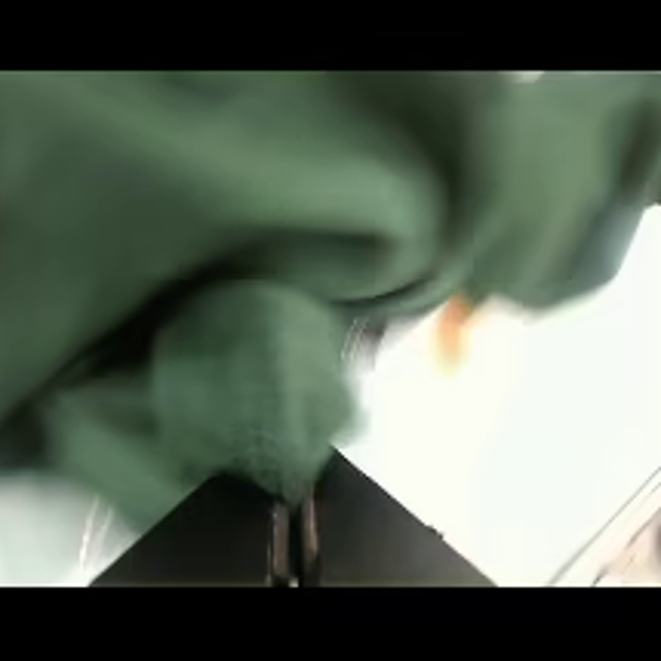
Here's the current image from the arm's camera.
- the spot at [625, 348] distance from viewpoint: 20.1in
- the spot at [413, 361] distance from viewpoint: 14.4in
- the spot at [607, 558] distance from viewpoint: 20.2in
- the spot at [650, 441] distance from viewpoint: 21.4in
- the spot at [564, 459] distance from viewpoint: 18.4in
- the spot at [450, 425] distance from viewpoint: 15.3in
